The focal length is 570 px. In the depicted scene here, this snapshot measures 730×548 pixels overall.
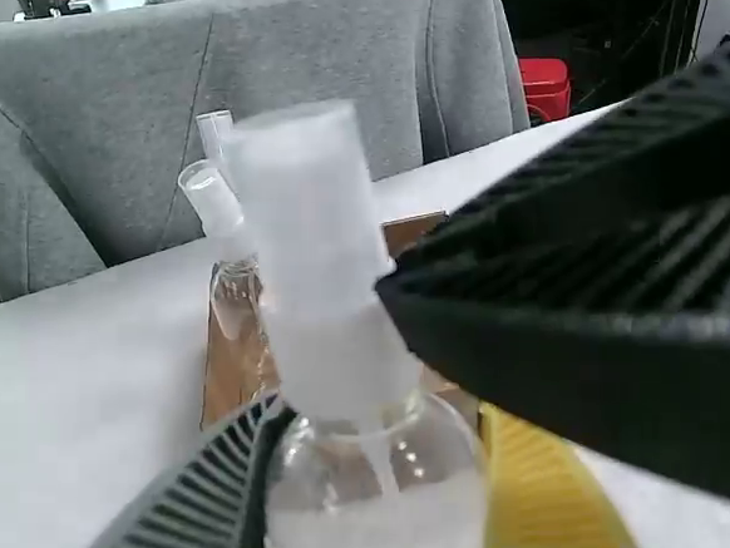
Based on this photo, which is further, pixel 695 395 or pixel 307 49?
pixel 307 49

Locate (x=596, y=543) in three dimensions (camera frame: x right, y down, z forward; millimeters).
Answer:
(32, 37, 78)

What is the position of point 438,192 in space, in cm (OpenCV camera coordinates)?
(6.7, -7.4, 51.5)

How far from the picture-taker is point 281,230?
0.080 m

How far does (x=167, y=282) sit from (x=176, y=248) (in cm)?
5.2

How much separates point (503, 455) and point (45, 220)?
0.491 metres

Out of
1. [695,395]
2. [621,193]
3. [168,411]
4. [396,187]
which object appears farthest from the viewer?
[396,187]

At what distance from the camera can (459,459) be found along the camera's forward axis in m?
0.100

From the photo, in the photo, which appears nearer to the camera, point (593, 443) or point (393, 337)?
point (593, 443)

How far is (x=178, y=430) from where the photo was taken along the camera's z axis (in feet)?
1.120

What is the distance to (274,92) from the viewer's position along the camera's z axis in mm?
495

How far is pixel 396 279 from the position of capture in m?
0.084

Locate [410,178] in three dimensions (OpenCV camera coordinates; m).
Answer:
(0.044, -0.092, 0.547)

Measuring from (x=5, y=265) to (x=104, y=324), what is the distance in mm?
130

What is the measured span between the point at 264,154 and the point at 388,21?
478 millimetres

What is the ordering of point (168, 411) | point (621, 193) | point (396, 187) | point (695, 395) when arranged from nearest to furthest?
point (695, 395)
point (621, 193)
point (168, 411)
point (396, 187)

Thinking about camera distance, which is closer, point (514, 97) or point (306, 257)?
point (306, 257)

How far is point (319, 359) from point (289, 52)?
1.465ft

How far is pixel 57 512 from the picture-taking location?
0.307 metres

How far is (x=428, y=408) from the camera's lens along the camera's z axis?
0.345 feet

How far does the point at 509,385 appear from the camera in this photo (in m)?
0.067

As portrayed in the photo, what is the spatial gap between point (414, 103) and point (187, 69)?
0.211 m

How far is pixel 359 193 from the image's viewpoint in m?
0.081
